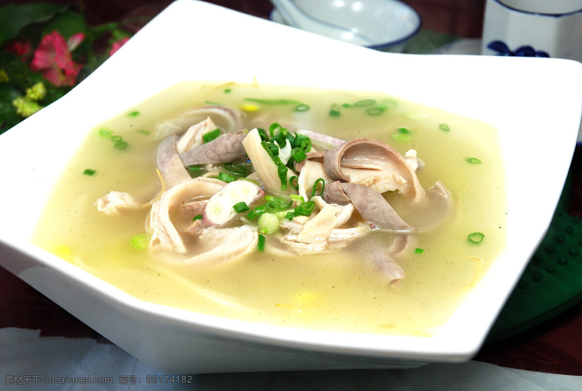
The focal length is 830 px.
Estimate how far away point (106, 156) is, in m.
0.430
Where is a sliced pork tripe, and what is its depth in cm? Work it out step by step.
Location: (373, 163)
Endpoints: (326, 151), (424, 190)
Span in pixels = √((424 − 326)² + (190 − 151)²) = 105 px
Physical span ≈ 5.0 cm
Distance from the camera = focal length × physical span / span in pixels = 830 × 5.0 / 105 = 39.5 cm
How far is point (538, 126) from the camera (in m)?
0.415
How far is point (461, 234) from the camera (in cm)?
37.4
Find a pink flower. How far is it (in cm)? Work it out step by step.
Location: (57, 58)
Endpoints: (57, 31), (57, 85)
Span in pixels = 85 − 31 = 54 px
Physical span ≈ 3.5 cm
Distance from the camera = focal length × physical span / span in pixels = 830 × 3.5 / 54 = 53.8 cm
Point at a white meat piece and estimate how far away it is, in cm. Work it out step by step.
Location: (116, 202)
Endpoints: (95, 204), (137, 200)
Span in pixels = √((137 − 95)² + (204 − 200)²) = 42 px
Physical span ≈ 2.0 cm
Distance from the camera = focal length × physical span / span in pixels = 830 × 2.0 / 42 = 39.5 cm
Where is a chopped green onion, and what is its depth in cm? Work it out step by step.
Location: (273, 101)
Endpoints: (244, 99), (300, 102)
Span in pixels = √((300 − 244)² + (102 − 99)²) = 56 px
Physical span ≈ 3.2 cm
Distance from the camera = focal length × physical span / span in pixels = 830 × 3.2 / 56 = 47.4 cm
